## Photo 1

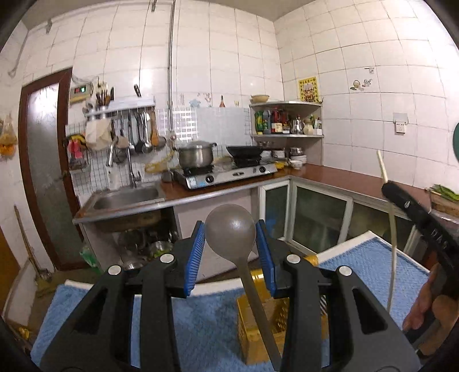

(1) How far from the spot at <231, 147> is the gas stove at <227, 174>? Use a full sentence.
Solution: The gas stove at <227, 174> and the spot at <231, 147> sit about 0.31 m from each other.
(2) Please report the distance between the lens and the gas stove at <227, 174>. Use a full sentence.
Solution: From the lens, the gas stove at <227, 174> is about 1.17 m away.
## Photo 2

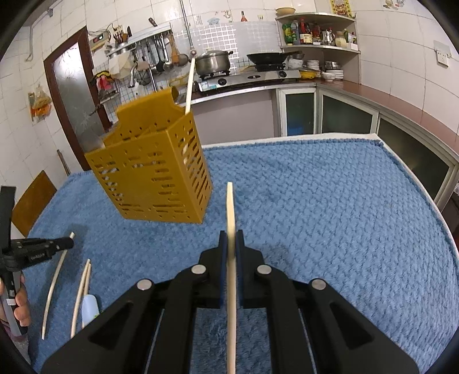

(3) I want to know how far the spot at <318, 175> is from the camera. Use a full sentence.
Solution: The depth at the spot at <318, 175> is 0.26 m.
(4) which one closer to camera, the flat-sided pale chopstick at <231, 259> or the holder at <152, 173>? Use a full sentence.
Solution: Of the flat-sided pale chopstick at <231, 259> and the holder at <152, 173>, nearest the camera position is the flat-sided pale chopstick.
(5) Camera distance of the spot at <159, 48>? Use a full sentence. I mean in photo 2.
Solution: The spot at <159, 48> has a depth from the camera of 1.02 m.
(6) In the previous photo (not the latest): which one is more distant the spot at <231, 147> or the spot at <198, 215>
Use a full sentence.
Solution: Looking at the spot at <231, 147> and the spot at <198, 215>, the one further back is the spot at <231, 147>.
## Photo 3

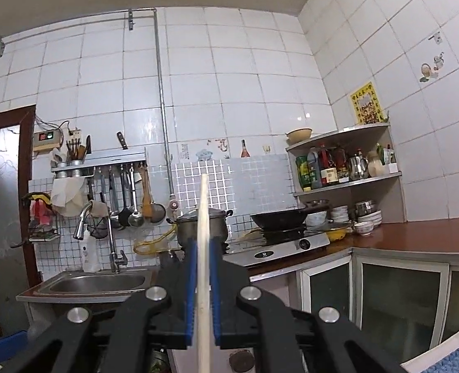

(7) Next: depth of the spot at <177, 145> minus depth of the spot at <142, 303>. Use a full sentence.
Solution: The depth gap between the spot at <142, 303> and the farther spot at <177, 145> is 1.48 m.
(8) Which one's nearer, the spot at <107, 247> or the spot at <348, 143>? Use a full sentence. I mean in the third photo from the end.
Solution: Comparing how far the spot at <107, 247> and the spot at <348, 143> are from the camera, the nearer is the spot at <107, 247>.
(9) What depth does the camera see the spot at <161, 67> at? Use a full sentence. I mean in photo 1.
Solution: The spot at <161, 67> sits 1.22 m from the camera.
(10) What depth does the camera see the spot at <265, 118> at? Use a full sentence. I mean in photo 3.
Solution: Looking through the camera, the spot at <265, 118> is about 1.76 m away.
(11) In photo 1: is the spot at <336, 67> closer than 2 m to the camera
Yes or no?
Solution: yes
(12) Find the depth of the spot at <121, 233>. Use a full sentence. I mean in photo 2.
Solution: From the look of it, the spot at <121, 233> is 0.24 m from the camera.
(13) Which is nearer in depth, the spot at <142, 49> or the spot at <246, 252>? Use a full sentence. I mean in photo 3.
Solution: The nearer to the camera, of the spot at <142, 49> and the spot at <246, 252>, is the spot at <246, 252>.
